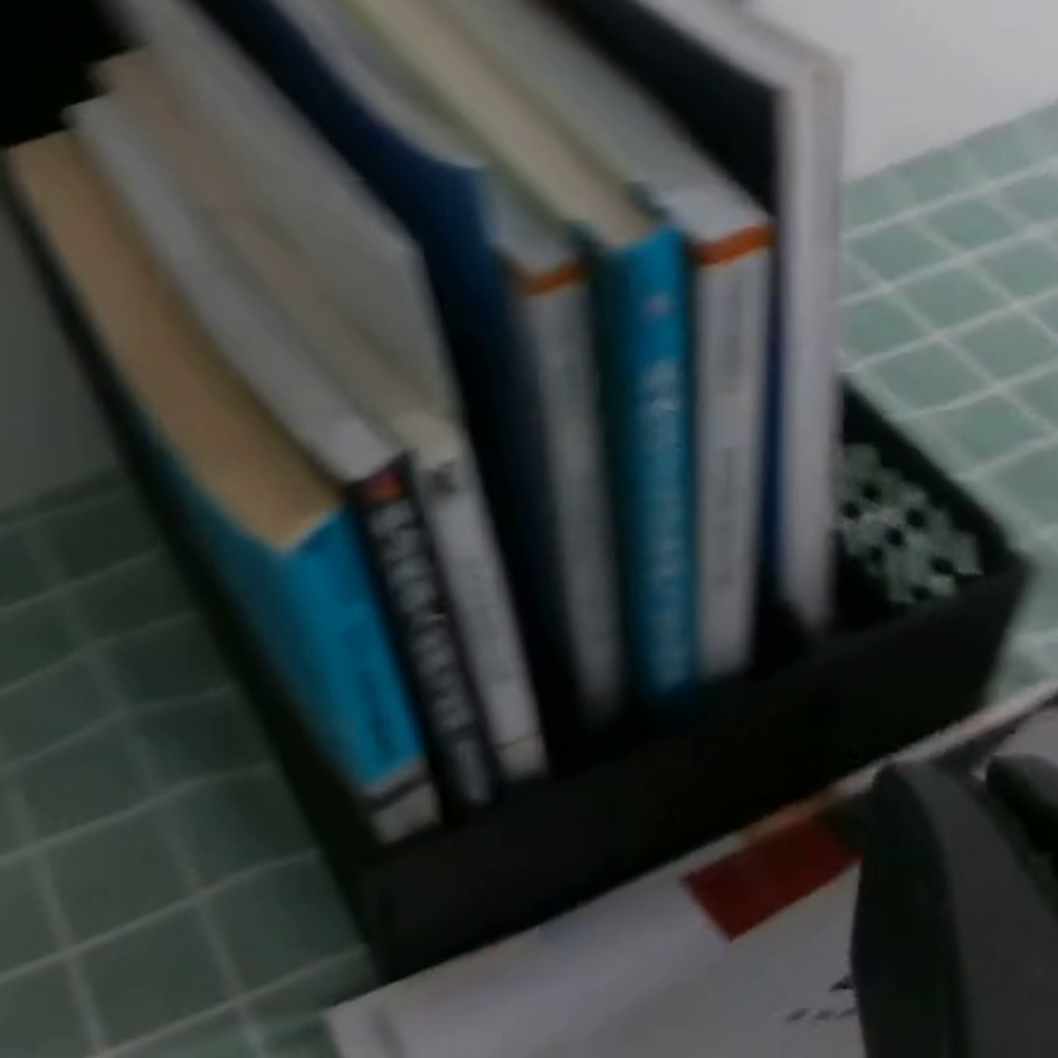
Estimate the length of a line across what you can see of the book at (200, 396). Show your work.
Actual size ≈ 23.6 cm
Opposite edges: (51, 133), (438, 815)
Size in the image = √((438 - 51)² + (815 - 133)²) = 784 px
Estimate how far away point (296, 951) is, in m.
0.519
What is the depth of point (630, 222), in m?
0.347
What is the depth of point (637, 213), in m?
0.349
